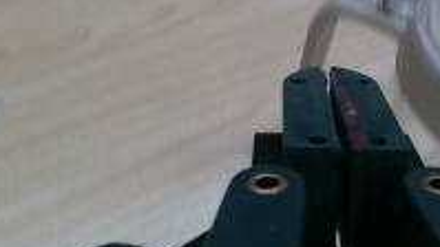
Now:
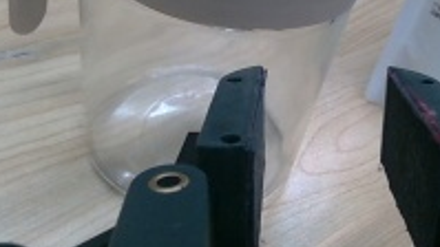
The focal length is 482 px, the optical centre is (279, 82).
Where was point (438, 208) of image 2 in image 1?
on the gripper
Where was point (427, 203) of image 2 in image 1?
on the gripper
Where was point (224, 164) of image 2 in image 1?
on the gripper
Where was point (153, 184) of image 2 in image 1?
on the gripper
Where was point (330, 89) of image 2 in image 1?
out of view
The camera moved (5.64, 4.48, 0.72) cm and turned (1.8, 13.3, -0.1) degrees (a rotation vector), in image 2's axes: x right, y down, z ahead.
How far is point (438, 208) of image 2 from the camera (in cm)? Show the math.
Same point in image 1: it moves with the camera, so can't triangulate
Depth ≈ 7.7 cm
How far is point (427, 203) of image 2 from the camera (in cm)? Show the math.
Same point in image 1: it moves with the camera, so can't triangulate
Depth ≈ 8.2 cm
